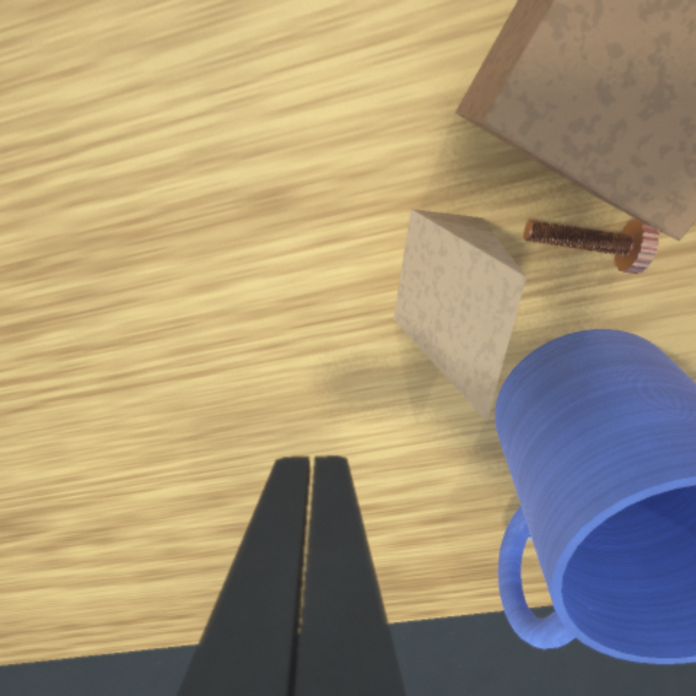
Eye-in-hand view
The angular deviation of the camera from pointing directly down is 27°.
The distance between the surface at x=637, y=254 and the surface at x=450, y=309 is 71 mm.
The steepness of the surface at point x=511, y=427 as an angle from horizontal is 90°.
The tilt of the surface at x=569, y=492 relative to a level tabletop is 90°.
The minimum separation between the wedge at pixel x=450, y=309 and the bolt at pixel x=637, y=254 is 15 mm.
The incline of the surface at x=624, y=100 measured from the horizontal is 0°.
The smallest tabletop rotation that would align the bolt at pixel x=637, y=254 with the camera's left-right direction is 8°.
